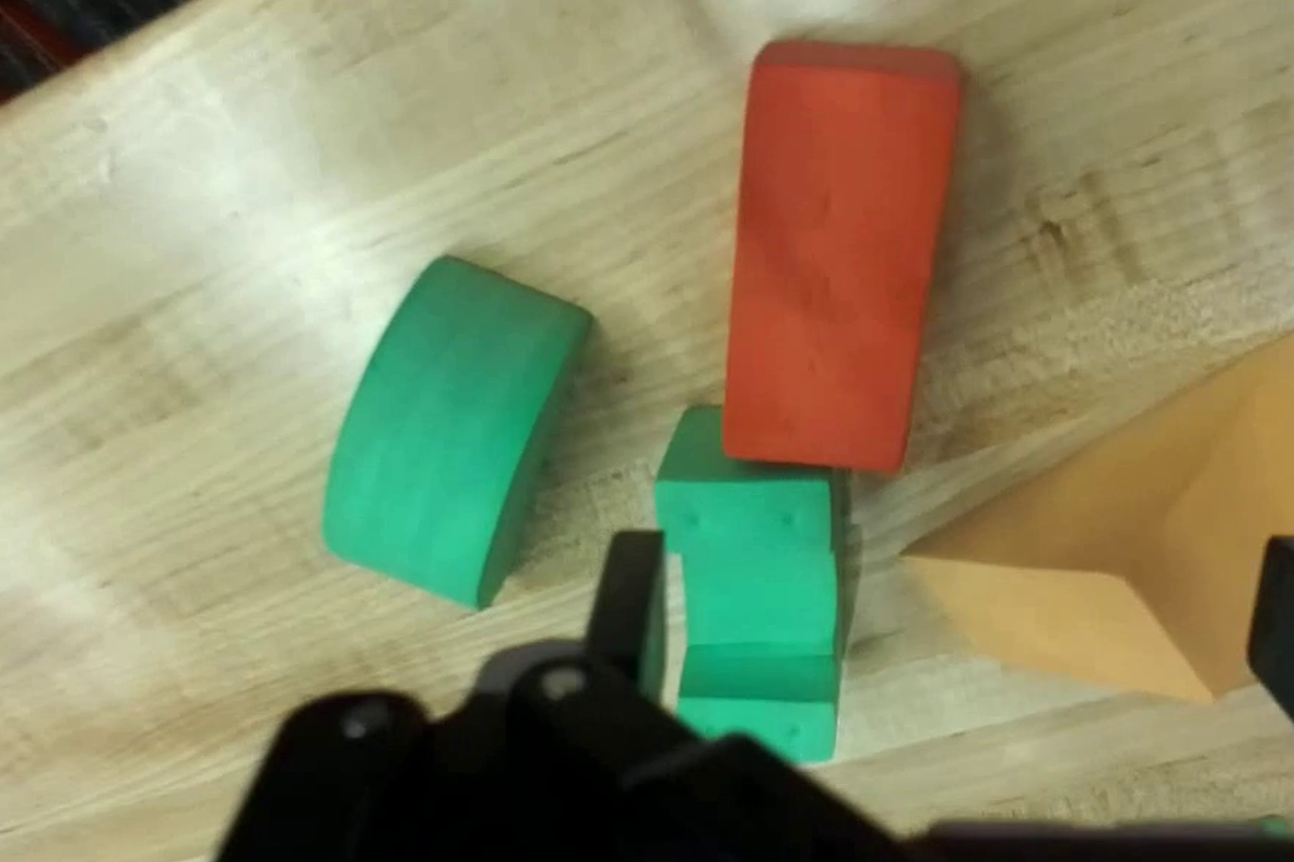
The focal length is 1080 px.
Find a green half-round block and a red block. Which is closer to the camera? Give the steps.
Green half-round block: at (447, 433), depth ≈ 22.5 cm
Red block: at (842, 255), depth ≈ 19.5 cm
Comparison: 19.5 < 22.5
Closer: red block
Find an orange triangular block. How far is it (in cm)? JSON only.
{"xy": [1150, 526], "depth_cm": 20.9}
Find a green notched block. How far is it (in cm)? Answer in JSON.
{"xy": [759, 573], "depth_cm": 24.6}
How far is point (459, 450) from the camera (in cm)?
22.5
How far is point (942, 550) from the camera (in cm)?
25.5
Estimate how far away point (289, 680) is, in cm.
30.6
